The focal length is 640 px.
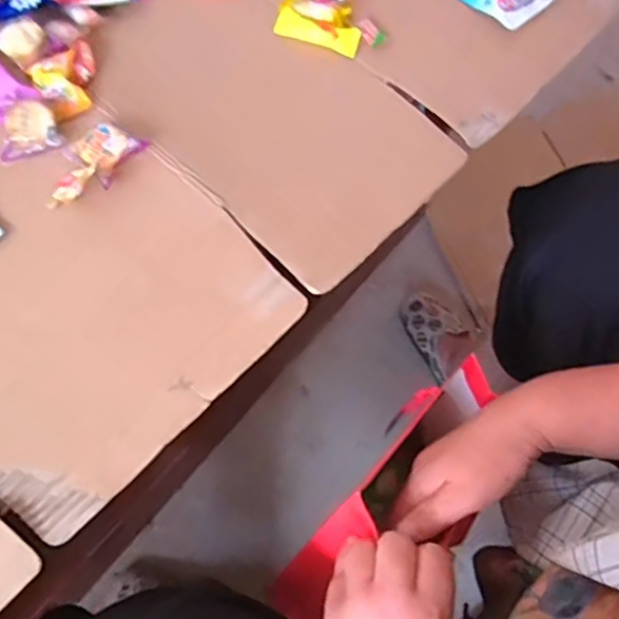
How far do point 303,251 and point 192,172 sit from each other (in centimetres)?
12.1

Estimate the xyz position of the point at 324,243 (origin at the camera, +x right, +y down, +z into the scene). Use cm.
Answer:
(1.3, -5.7, 55.6)

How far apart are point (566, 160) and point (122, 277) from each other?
0.92 metres

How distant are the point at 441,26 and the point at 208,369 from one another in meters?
0.43

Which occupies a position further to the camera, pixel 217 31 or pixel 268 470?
pixel 268 470

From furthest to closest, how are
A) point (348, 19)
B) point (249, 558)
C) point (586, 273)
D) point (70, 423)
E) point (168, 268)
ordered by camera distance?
1. point (249, 558)
2. point (348, 19)
3. point (586, 273)
4. point (168, 268)
5. point (70, 423)

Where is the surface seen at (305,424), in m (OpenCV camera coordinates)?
(-0.006, 0.178, 0.975)

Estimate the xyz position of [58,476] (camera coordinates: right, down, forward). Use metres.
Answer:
(-0.187, 0.125, 0.475)

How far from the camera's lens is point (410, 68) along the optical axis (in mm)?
643

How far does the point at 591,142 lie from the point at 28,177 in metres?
1.04

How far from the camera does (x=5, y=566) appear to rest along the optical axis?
44.0 centimetres

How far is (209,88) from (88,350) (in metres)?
0.28

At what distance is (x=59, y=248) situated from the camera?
532 millimetres

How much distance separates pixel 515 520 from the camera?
512 millimetres

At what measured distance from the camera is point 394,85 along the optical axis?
2.089ft

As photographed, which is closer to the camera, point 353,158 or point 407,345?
point 353,158

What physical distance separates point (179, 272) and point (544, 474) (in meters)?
0.35

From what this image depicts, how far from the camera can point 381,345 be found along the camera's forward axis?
1.02m

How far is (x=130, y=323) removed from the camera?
52.2cm

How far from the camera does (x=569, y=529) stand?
1.447ft

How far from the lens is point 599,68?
1.25 m

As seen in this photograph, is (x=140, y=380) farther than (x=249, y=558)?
No

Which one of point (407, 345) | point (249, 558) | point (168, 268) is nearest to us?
point (168, 268)
